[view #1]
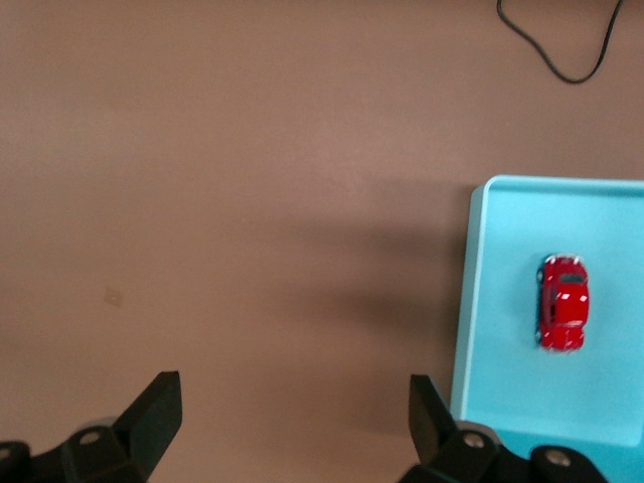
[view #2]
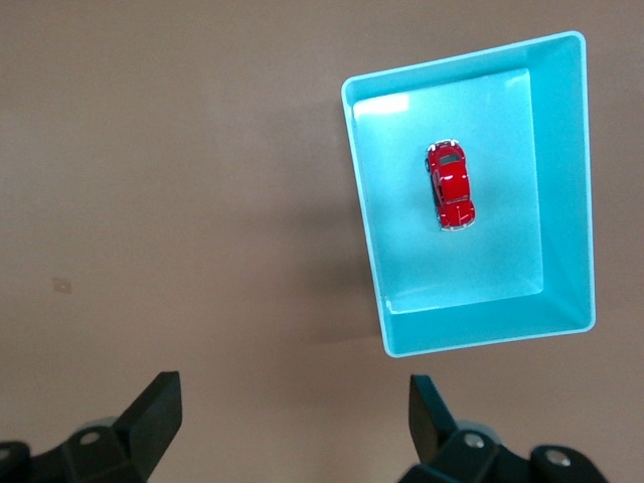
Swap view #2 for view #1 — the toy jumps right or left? right
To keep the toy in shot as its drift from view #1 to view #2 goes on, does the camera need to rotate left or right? left
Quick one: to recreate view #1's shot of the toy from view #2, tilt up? yes
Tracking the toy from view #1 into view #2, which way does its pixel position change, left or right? left
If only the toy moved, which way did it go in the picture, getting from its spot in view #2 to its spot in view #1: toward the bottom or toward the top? toward the bottom
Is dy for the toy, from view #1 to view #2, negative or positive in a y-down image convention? negative
